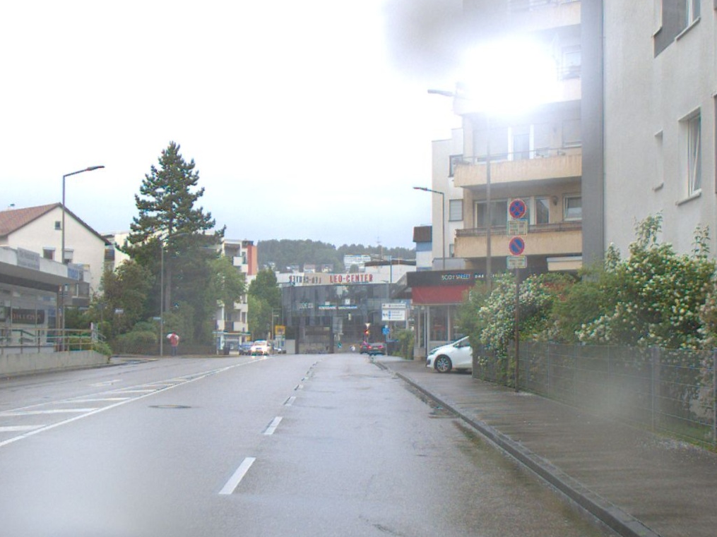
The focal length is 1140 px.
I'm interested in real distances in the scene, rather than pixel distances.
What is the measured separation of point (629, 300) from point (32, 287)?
1401 inches

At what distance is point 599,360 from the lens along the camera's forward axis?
61.3 feet

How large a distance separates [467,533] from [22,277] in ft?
134

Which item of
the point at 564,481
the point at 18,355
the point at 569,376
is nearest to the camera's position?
the point at 564,481

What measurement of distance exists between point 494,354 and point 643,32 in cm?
2304

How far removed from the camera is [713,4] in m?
7.95

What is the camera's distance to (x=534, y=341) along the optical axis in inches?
990

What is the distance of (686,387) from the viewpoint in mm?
13954

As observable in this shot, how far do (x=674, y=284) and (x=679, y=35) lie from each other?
899 centimetres

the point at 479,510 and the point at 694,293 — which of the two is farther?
the point at 694,293

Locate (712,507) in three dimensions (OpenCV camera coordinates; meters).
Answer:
(2.78, 1.79, 8.96)

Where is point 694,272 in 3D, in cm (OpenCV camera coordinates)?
(492, 6, 1685)

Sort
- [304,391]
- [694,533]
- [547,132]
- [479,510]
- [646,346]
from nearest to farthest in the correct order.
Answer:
1. [694,533]
2. [479,510]
3. [646,346]
4. [304,391]
5. [547,132]

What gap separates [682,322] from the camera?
648 inches

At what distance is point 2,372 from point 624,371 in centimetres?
2579

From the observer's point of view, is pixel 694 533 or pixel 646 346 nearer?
pixel 694 533

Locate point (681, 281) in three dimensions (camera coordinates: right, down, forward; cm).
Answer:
(468, 18, 1662)

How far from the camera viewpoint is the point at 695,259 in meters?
20.0

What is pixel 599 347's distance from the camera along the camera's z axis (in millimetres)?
18800

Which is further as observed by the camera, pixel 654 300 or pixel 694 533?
pixel 654 300

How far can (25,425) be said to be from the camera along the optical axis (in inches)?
627

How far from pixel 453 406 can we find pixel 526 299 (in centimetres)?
718

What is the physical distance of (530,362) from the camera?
83.3ft
